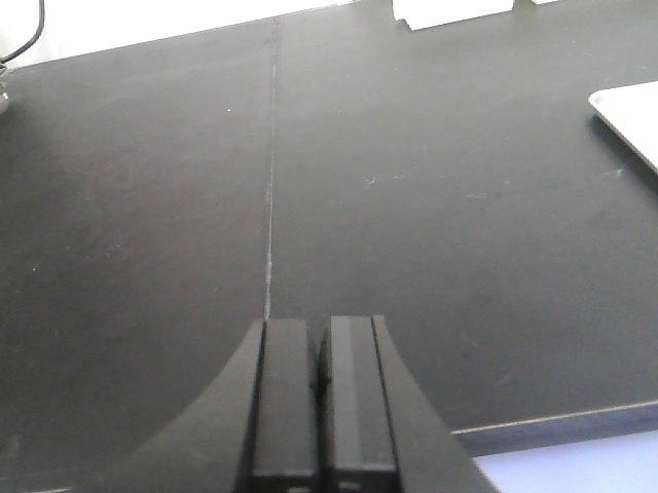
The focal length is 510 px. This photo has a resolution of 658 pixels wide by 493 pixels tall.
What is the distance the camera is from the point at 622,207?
1.055 feet

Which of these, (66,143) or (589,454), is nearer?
(589,454)

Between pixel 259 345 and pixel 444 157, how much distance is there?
13.05 inches

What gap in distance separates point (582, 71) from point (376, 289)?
0.329 m

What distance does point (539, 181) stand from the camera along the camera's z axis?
0.358 m

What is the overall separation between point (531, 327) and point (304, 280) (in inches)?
5.24

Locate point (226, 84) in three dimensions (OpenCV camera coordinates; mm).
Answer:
(-113, -173, 625)

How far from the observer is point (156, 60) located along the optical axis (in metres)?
0.758

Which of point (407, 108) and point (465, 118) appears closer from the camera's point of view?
point (465, 118)

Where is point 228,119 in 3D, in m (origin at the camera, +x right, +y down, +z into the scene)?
(-0.096, -0.113, 0.541)

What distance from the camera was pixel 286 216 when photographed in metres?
0.381

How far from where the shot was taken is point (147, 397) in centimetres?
27.3

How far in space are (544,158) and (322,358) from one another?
0.330 meters

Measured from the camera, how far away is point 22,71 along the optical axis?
0.847 metres

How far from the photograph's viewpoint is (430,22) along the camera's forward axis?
654mm

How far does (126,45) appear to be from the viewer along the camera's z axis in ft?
2.811

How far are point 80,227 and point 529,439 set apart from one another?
14.25 inches

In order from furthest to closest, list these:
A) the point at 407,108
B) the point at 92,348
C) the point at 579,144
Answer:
1. the point at 407,108
2. the point at 579,144
3. the point at 92,348

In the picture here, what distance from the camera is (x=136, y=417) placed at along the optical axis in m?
0.265

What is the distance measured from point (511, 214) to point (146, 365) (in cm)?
24.6

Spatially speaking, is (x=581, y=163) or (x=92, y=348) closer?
(x=92, y=348)

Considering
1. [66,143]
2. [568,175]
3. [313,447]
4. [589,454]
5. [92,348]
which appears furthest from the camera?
[66,143]

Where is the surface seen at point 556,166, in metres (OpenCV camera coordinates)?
(0.172, -0.042, 0.368)
